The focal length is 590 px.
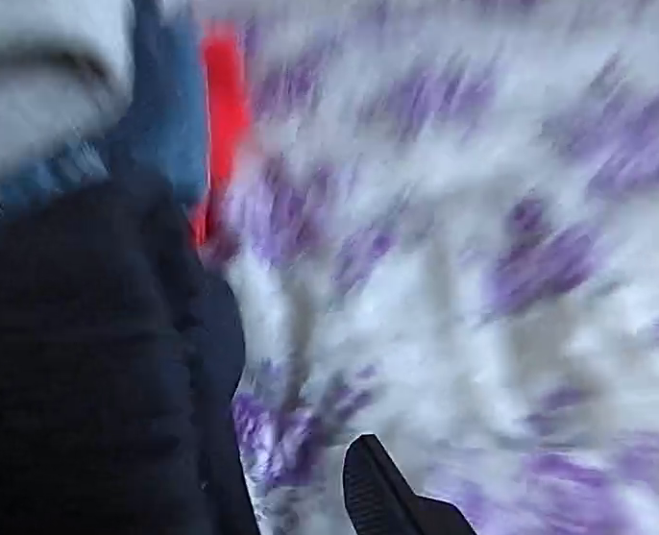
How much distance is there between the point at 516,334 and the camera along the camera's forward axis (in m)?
0.173

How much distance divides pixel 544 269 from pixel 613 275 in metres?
0.024

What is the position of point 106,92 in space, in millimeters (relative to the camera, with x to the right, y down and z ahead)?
(-62, -51, 155)

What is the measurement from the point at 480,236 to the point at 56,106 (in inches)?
5.70

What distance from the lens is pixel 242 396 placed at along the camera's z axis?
173mm

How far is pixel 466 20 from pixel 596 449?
0.743 ft

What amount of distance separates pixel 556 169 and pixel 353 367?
11.5cm

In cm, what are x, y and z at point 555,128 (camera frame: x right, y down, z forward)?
(9.8, -5.7, 23.3)

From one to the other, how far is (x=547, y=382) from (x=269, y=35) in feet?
0.779

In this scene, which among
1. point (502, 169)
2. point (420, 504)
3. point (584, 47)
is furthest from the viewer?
point (584, 47)

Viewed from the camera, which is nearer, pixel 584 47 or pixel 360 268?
pixel 360 268

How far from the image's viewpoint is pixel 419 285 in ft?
0.638

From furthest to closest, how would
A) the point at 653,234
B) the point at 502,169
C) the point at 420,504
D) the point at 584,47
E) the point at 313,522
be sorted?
the point at 584,47 > the point at 502,169 > the point at 653,234 > the point at 313,522 > the point at 420,504

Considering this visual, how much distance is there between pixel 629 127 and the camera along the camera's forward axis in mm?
226

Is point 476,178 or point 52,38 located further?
point 476,178

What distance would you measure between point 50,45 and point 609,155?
205 millimetres

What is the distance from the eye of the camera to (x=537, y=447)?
0.482 ft

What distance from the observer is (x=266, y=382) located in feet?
0.576

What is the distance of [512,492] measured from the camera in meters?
0.139

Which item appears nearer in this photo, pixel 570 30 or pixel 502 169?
pixel 502 169

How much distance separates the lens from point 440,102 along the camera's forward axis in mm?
259

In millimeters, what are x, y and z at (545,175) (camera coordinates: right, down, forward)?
(85, -35, 217)

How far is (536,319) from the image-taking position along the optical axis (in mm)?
175
